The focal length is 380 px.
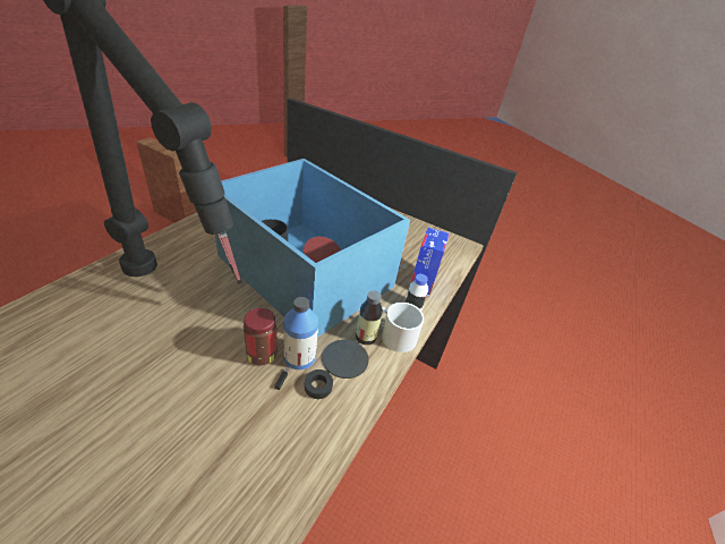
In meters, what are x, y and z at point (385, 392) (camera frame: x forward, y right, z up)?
(0.801, 0.049, -0.253)

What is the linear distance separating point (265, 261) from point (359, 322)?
0.843ft

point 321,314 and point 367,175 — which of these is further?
point 367,175

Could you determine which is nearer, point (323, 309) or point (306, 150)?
point (323, 309)

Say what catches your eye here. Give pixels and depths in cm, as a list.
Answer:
- bottle [369,319]: 83.5 cm
- mug [403,319]: 93.3 cm

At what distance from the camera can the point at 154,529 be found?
0.571 meters

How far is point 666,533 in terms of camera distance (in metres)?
1.305

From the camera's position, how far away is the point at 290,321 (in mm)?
745

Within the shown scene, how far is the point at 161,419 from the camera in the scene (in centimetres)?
69.8

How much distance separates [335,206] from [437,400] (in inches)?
37.95

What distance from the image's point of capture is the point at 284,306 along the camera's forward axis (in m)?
0.901

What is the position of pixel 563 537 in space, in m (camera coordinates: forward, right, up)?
(1.254, 0.660, -0.872)

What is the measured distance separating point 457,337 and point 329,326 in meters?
1.132

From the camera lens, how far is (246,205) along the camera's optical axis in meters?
1.037

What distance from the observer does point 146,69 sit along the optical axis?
0.604 metres

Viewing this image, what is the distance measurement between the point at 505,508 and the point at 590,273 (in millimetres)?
1702

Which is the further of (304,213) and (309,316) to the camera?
(304,213)

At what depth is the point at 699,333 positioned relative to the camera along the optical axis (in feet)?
6.987
